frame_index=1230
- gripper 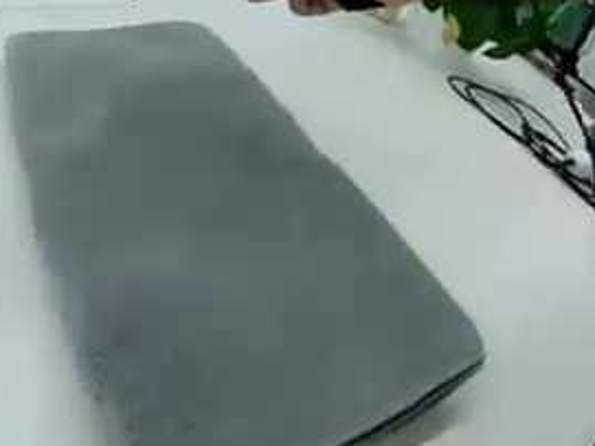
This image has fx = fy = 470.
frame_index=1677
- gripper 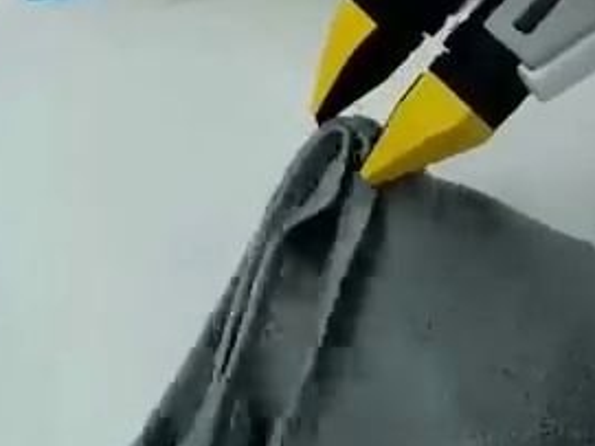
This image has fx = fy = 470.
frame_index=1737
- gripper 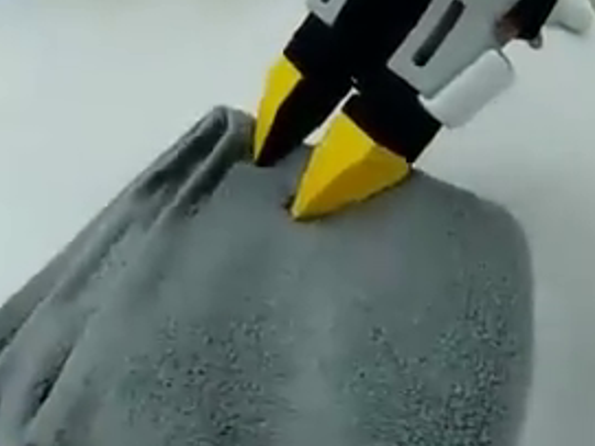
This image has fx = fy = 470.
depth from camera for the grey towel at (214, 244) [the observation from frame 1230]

207 mm.

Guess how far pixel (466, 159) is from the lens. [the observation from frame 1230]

468 mm.

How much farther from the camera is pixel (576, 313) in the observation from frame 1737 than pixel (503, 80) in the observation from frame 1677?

62 mm.

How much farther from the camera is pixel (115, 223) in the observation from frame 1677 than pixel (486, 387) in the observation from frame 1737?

131 mm.

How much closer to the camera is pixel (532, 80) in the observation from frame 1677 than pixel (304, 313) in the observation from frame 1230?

64 mm.

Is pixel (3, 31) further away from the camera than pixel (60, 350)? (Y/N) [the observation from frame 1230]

Y.

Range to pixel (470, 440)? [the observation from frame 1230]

207 mm.

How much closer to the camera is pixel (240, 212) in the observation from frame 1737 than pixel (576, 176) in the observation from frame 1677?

74 mm.

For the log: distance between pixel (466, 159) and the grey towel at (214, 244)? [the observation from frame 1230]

349 mm.

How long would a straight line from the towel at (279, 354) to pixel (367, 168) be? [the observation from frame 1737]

73 mm.

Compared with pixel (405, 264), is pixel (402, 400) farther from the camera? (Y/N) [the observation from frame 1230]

N.

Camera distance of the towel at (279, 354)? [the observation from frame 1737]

145 mm.

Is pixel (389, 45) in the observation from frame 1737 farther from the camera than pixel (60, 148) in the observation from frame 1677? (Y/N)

N.

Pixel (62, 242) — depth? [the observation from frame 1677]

273 mm.

